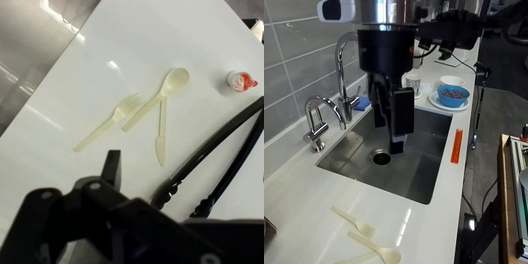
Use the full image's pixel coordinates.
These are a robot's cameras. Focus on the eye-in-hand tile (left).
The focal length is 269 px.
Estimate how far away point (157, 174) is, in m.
0.511
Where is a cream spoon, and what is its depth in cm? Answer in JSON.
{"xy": [177, 80], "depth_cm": 44.6}
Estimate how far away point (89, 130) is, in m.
0.457
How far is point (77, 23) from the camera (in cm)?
52.6
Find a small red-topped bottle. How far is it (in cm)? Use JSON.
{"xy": [241, 81], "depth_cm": 43.9}
